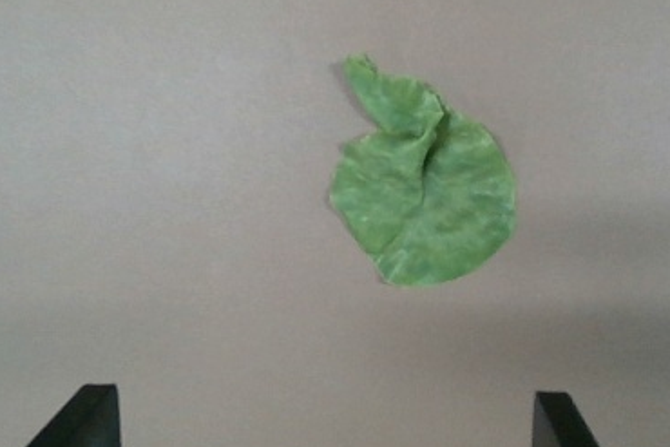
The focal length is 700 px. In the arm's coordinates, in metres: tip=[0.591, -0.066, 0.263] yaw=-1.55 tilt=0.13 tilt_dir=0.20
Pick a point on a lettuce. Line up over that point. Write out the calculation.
Lettuce: pixel (421, 196)
Where the gripper would land: (366, 276)
Error right in the picture ≈ 0.034 m
Error up in the picture ≈ 0.048 m
Picture right, in the arm's axes = (cos(yaw), sin(yaw)) = (cos(-1.55), sin(-1.55)) = (0.021, -1.000)
Picture up, in the arm's axes = (-sin(yaw), cos(yaw)) = (1.000, 0.021)
Move = error right × picture right + error up × picture up = 0.034 × (0.021, -1.000) + 0.048 × (1.000, 0.021) = (0.049, -0.033) m
New position = tip + move = (0.591, -0.066) + (0.049, -0.033) = (0.640, -0.099) m
Length of the move = √(0.049² + (-0.033)²) = 0.059 m
Lined up to begin with (within 0.02 m)? 0.059 ≥ 0.02, so no
